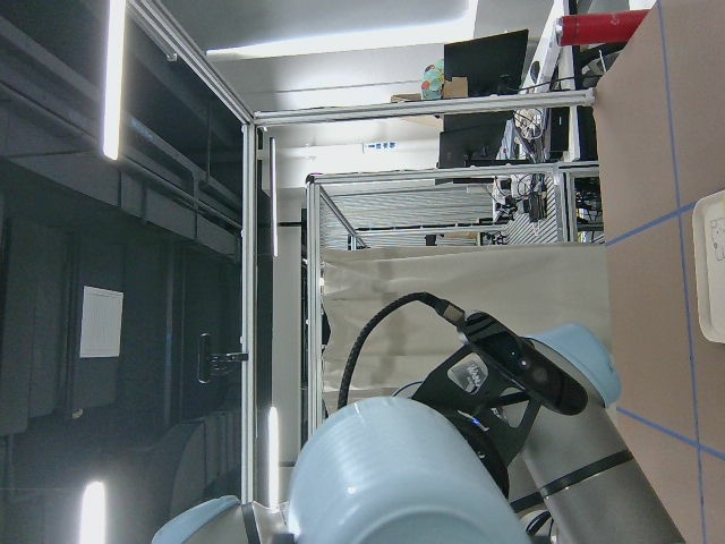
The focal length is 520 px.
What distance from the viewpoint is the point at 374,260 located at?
6.405ft

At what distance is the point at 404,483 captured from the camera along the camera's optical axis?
219 mm

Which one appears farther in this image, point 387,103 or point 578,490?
point 387,103

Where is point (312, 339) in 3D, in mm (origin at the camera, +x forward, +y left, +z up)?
(1928, 191, -254)

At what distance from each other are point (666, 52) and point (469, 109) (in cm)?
50.3

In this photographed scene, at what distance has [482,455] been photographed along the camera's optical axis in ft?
1.107

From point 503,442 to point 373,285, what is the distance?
5.176ft

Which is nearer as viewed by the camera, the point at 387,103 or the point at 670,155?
the point at 670,155

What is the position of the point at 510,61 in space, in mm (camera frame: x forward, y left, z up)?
(2078, -581, 828)

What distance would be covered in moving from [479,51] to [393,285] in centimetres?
97.1

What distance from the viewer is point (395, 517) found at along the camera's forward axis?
0.211m

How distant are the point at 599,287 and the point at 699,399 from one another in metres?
1.002

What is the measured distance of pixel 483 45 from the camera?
6.593 ft

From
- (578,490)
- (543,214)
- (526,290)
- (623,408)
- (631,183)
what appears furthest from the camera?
(543,214)

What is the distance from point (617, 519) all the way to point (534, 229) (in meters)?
1.990

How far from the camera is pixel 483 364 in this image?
15.13 inches

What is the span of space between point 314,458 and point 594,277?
1766mm

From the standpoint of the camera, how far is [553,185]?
1.964 m

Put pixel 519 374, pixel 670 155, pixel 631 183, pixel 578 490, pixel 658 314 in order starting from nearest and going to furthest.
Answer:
1. pixel 519 374
2. pixel 578 490
3. pixel 670 155
4. pixel 658 314
5. pixel 631 183

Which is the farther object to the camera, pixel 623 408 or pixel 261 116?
pixel 261 116

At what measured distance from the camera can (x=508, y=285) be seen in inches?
73.08

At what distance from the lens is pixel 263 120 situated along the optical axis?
1.437 meters

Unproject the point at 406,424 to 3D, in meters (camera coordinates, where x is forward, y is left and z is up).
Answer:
(0.262, -0.021, -0.077)
